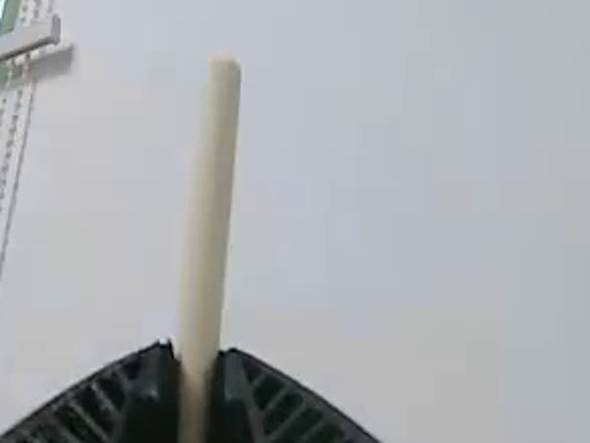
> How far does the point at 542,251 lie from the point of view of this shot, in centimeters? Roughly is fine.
49 centimeters
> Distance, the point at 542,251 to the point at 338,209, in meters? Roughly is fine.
0.13 meters
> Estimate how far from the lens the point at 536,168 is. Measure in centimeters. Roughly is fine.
51 centimeters
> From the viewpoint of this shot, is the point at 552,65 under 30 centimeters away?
No
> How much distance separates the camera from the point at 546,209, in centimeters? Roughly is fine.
50 centimeters
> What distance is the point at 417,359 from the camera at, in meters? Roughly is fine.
0.51 meters
